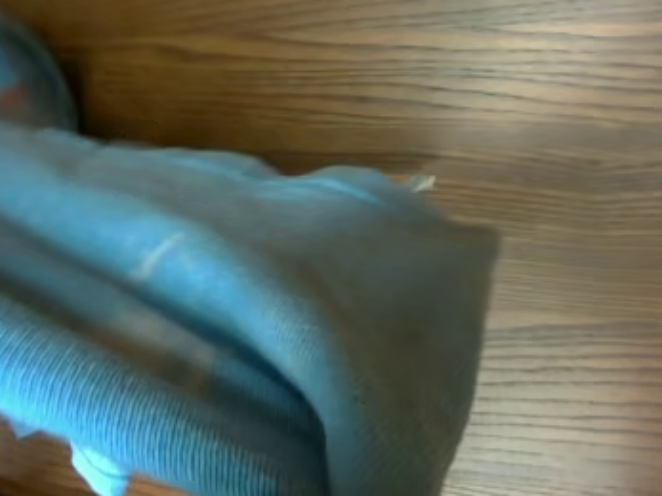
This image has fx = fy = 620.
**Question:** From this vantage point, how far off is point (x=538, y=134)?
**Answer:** 34.2 cm.

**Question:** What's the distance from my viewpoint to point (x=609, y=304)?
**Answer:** 35.0 cm.

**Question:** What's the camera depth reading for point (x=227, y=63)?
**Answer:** 38.9 cm.

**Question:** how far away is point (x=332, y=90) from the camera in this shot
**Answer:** 37.2 cm.

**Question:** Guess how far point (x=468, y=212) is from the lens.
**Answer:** 36.3 cm.

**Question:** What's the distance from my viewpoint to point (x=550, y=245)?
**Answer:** 35.3 cm.

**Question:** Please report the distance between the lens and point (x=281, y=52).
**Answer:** 37.7 cm.

